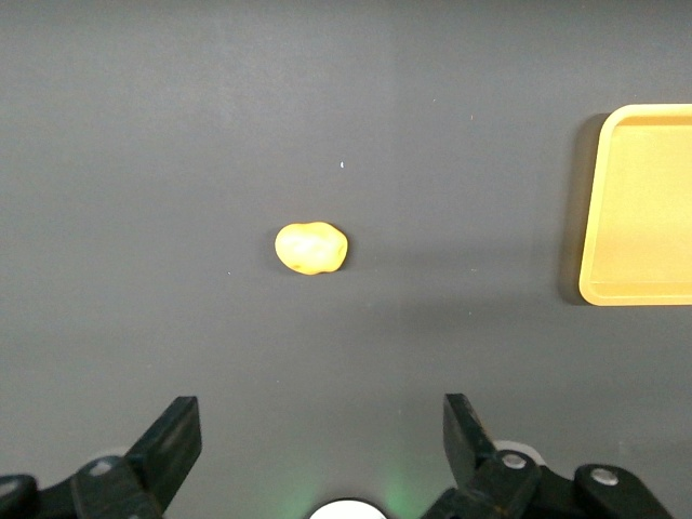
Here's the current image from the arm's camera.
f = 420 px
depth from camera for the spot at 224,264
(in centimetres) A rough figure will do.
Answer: Approximately 59 cm.
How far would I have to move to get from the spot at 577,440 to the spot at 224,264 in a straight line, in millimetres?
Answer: Approximately 615 mm.
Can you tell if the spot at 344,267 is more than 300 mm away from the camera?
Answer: Yes.
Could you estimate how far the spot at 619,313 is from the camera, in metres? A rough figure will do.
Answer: Approximately 0.61 m.
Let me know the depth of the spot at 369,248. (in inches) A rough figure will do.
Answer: Approximately 23 in.
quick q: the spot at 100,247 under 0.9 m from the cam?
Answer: Yes.
